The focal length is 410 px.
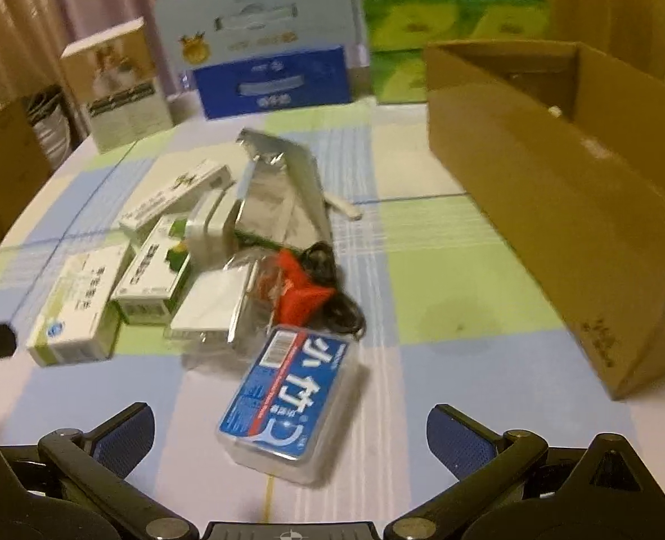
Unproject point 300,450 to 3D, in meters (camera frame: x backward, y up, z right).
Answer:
(-0.186, -0.085, -0.014)

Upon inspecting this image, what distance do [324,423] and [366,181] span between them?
0.904ft

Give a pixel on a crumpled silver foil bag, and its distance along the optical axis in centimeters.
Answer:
(280, 188), 33.4 centimeters

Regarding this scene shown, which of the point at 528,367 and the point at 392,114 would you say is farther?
the point at 392,114

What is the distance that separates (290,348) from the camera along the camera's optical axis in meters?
0.233

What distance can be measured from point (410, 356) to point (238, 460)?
122mm

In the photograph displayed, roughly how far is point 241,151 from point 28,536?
0.509 meters

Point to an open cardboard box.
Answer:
(573, 210)

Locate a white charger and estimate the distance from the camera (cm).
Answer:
(207,233), 29.1 cm

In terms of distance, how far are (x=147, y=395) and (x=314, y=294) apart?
131 mm

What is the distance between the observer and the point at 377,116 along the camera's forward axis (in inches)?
21.12

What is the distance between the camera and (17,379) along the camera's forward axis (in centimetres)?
26.7

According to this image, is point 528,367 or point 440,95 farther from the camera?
point 440,95

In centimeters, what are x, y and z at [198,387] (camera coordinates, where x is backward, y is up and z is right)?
(-25.4, -7.6, -8.6)

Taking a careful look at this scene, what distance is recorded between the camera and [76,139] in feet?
4.746

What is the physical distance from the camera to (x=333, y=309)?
27.8 centimetres

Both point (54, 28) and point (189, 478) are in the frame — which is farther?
point (54, 28)

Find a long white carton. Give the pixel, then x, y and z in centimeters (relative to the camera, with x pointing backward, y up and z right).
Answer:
(173, 193), at (-39.8, 7.9, -15.8)

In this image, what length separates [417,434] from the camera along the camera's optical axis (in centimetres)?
21.7

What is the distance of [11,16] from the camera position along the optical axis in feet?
3.672

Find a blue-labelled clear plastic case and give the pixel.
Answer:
[286,401]

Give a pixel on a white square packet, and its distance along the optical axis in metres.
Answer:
(207, 311), 0.256 metres

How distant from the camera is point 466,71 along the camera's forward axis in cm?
30.5
